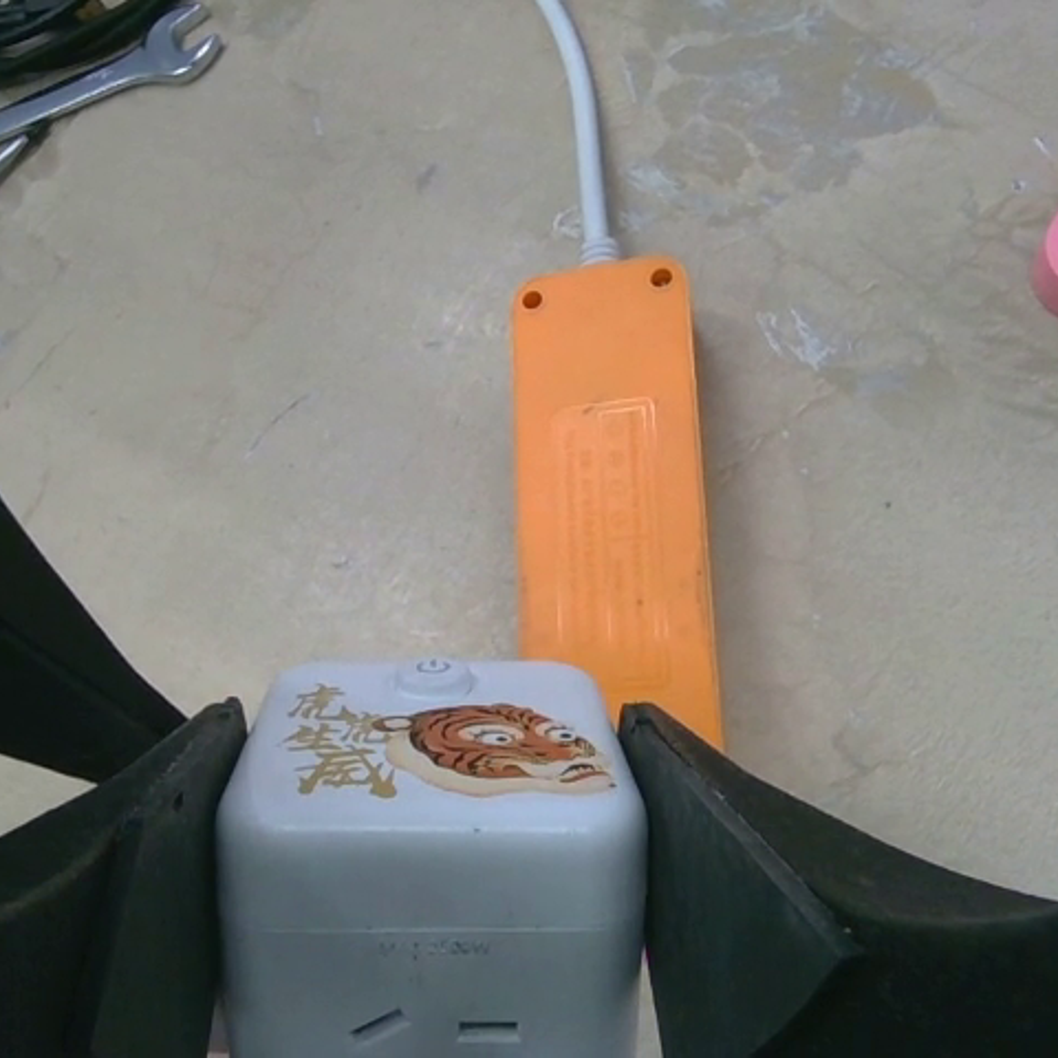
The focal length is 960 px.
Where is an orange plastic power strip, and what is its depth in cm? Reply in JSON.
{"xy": [607, 428], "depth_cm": 25.4}
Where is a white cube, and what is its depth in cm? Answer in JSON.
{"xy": [433, 810], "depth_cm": 11.9}
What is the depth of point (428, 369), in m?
0.312
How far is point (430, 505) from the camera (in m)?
0.300
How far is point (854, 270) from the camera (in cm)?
27.4
